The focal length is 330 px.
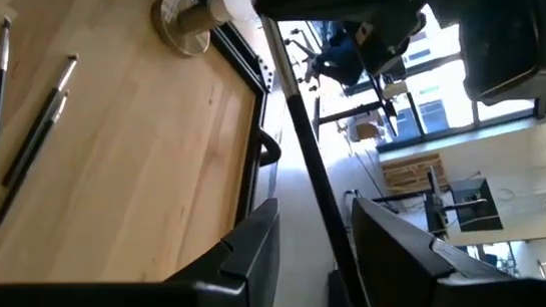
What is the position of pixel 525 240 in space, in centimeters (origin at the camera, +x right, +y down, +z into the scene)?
(352.3, 121.0, 429.3)

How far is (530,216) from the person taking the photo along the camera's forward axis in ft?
14.292

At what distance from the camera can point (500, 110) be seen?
4462mm

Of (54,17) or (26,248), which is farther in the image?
(54,17)

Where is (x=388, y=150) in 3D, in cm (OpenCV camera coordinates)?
(195.7, -4.4, 539.8)

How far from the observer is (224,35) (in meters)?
0.604

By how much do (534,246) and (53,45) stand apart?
18.487 ft

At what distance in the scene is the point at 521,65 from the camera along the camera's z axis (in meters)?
0.132

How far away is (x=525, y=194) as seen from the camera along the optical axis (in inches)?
177.07

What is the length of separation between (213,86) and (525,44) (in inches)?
19.13

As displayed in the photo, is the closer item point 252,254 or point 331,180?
point 252,254

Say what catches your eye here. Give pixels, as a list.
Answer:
- handle [305, 144]

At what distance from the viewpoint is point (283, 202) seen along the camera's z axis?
2.442m

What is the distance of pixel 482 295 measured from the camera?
45mm

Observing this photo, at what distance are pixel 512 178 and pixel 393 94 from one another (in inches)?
126.05

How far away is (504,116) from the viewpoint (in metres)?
4.490

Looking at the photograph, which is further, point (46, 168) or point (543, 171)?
point (543, 171)

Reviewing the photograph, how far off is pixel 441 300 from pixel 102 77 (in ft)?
1.347
